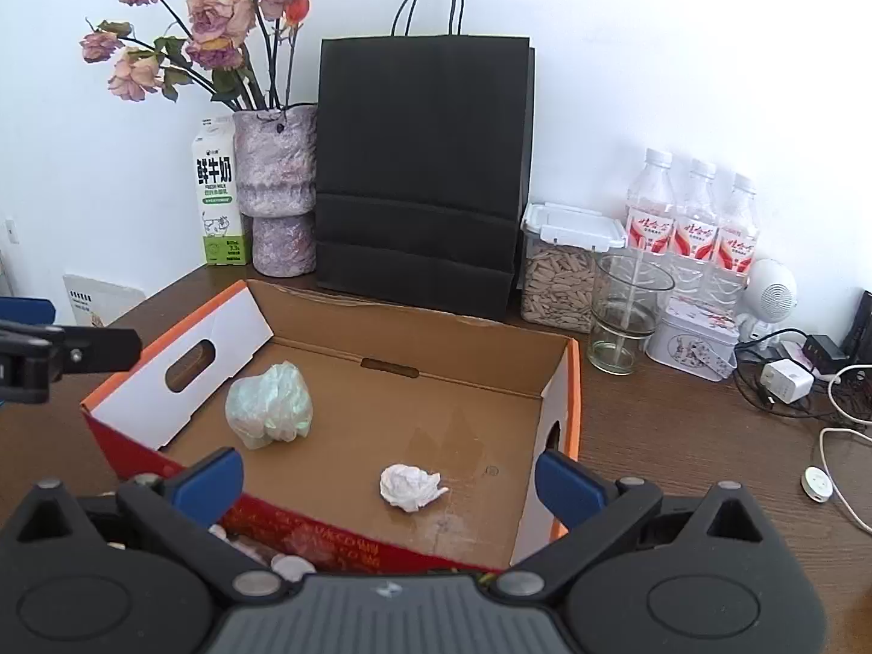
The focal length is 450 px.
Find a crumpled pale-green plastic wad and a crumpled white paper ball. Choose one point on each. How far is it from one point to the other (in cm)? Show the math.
Crumpled pale-green plastic wad: pixel (269, 402), depth ≈ 32.0 cm
Crumpled white paper ball: pixel (409, 487), depth ≈ 30.2 cm
Offset in the image plane ≈ 11.7 cm
Depth offset = 32.0 - 30.2 = 1.8 cm
Straight-line distance = sqrt(offset in the image plane^2 + depth offset^2) = sqrt(11.7^2 + 1.8^2) = 11.8 cm
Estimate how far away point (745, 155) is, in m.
0.399
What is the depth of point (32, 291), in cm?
124.9
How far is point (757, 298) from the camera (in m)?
0.429
